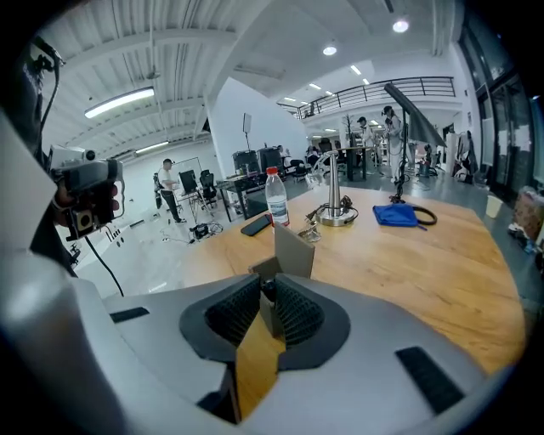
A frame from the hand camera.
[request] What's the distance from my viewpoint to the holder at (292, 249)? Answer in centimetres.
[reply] 16 cm
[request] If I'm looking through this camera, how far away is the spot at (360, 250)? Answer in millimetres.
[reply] 303 mm
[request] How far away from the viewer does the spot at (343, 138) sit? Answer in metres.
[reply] 3.99 m
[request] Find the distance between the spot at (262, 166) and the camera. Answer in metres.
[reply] 3.35 m
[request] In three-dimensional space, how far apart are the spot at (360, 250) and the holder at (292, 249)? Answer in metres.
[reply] 0.26 m
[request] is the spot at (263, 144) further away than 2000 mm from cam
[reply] Yes
